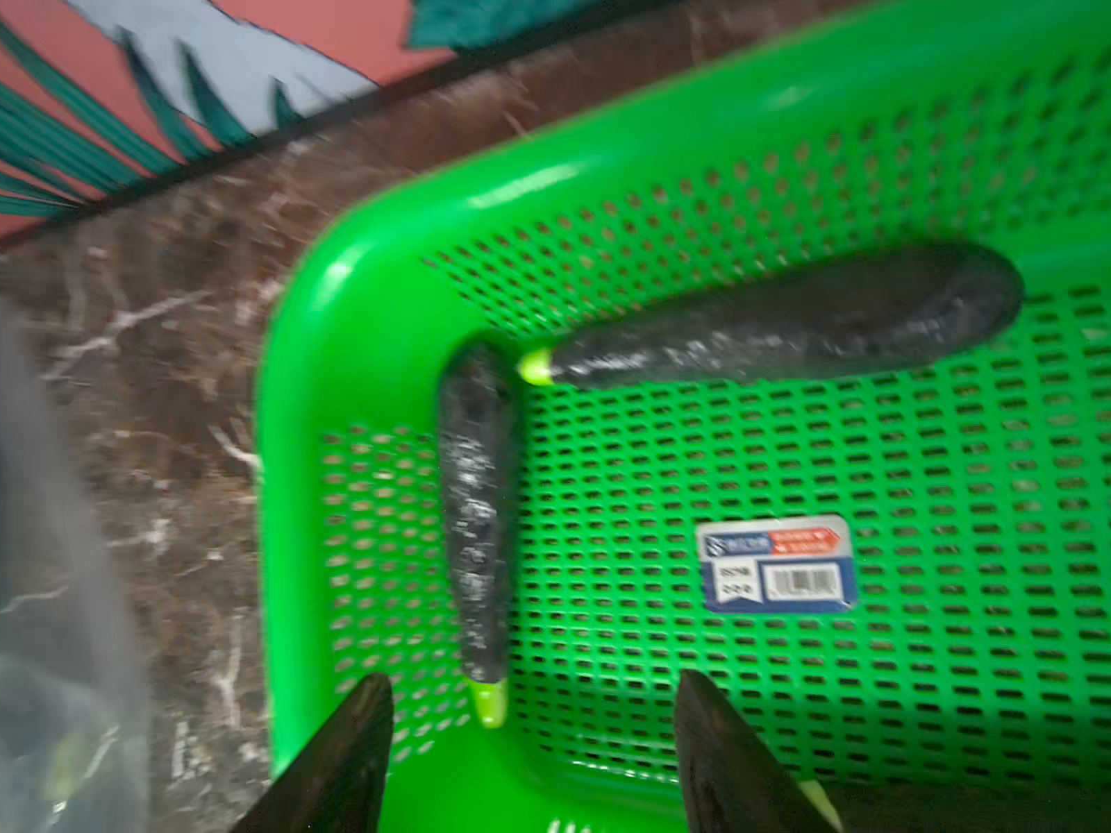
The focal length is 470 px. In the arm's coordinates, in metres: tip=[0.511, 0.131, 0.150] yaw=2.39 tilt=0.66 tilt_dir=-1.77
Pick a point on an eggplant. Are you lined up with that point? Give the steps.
Eggplant: at (870, 314)
Where the gripper would land if lowered vertically: (636, 574)
Offset right in the picture: about 0.083 m
Offset up in the picture: about 0.091 m
Picture right, in the arm's axes = (cos(yaw), sin(yaw)) = (cos(2.39), sin(2.39)) = (-0.731, 0.683)
Picture up, in the arm's axes = (-sin(yaw), cos(yaw)) = (-0.683, -0.731)
Move = offset right * picture right + offset up * picture up = 0.083 * (-0.731, 0.683) + 0.091 * (-0.683, -0.731) = (-0.123, -0.010) m
Goal = tip + move = (0.511, 0.131) + (-0.123, -0.010) = (0.388, 0.121) m
Distance to move = sqrt((-0.123)^2 + (-0.010)^2) = 0.123 m
Lined up (within 0.02 m)? 0.123 >= 0.02, so no
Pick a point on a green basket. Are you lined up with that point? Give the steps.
Green basket: at (1004, 125)
Where the gripper would land if lowered vertically: (636, 574)
Offset right in the picture: about 0.105 m
Offset up in the picture: about 0.124 m
Picture right, in the arm's axes = (cos(yaw), sin(yaw)) = (cos(2.39), sin(2.39)) = (-0.731, 0.683)
Picture up, in the arm's axes = (-sin(yaw), cos(yaw)) = (-0.683, -0.731)
Move = offset right * picture right + offset up * picture up = 0.105 * (-0.731, 0.683) + 0.124 * (-0.683, -0.731) = (-0.161, -0.019) m
Goal = tip + move = (0.511, 0.131) + (-0.161, -0.019) = (0.350, 0.112) m
Distance to move = sqrt((-0.161)^2 + (-0.019)^2) = 0.162 m
Lined up (within 0.02 m)? 0.162 >= 0.02, so no
